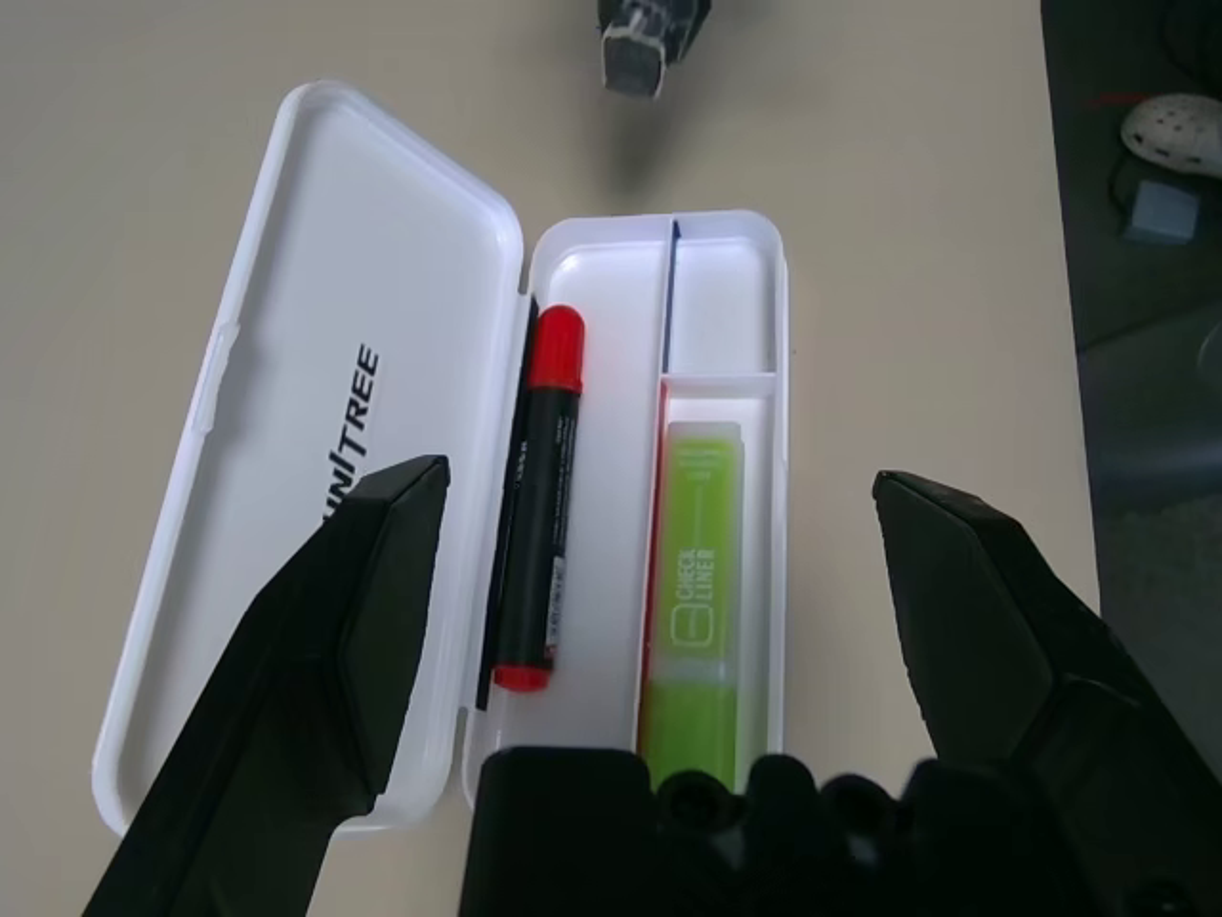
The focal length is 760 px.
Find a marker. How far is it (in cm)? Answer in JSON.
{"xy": [531, 593], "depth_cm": 22.1}
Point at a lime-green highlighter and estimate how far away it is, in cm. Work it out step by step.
Pixel: (690, 711)
Edges: (651, 603), (737, 607)
Size in the image = √((737 − 651)² + (607 − 603)²) = 86 px
Actual size ≈ 2.4 cm
Depth = focal length × actual size ÷ size in the image = 760 × 2.4 ÷ 86 = 21.2 cm
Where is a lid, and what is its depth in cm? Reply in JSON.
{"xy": [375, 304], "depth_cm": 22.2}
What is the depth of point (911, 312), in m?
0.244
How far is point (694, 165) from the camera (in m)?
0.282
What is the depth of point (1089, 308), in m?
1.089
